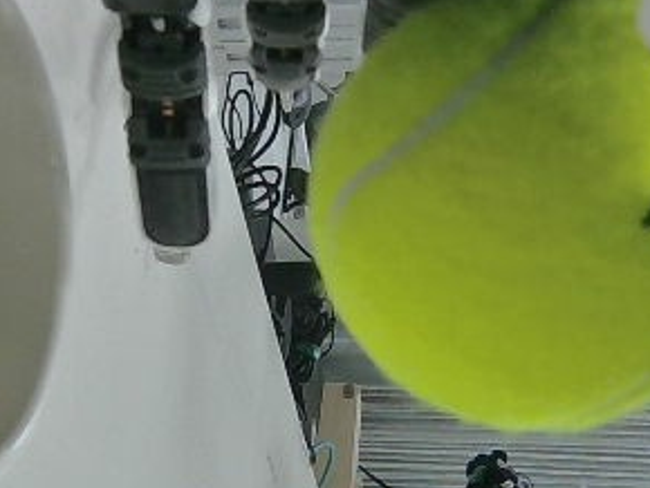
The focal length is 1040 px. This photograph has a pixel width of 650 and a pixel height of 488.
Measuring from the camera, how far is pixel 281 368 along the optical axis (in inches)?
45.72

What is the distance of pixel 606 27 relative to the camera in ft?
0.422

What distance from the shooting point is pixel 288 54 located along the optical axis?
0.222m

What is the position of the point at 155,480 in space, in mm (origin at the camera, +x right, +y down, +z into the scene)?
(-107, 149, 649)

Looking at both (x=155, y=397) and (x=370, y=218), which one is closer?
(x=370, y=218)

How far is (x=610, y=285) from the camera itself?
13.7cm

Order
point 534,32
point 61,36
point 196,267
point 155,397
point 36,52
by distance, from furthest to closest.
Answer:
point 196,267
point 155,397
point 61,36
point 36,52
point 534,32

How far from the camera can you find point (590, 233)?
13.4cm

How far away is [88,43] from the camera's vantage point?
50.5 centimetres

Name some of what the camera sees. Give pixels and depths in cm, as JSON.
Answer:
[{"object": "ball", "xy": [532, 204], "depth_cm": 13.5}]

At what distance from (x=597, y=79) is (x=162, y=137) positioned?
103mm

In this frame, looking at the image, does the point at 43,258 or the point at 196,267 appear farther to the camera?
the point at 196,267

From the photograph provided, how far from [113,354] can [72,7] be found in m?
0.188

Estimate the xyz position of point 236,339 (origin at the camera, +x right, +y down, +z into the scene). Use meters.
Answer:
(-0.076, 0.082, 0.889)

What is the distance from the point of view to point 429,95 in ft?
0.441

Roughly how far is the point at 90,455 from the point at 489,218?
1.410ft

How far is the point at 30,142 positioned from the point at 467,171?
0.119m

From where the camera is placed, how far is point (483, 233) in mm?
138
